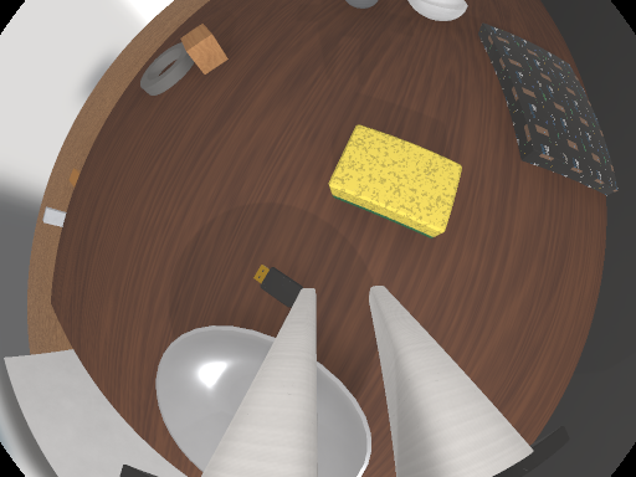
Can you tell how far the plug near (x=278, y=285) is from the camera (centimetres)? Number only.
18.5
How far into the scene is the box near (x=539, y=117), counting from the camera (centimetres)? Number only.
14.7
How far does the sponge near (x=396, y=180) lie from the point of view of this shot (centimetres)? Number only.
16.0
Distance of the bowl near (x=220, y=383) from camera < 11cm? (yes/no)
no
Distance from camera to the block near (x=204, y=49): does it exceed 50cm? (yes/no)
no
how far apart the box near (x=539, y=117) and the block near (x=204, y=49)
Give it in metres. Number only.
0.418
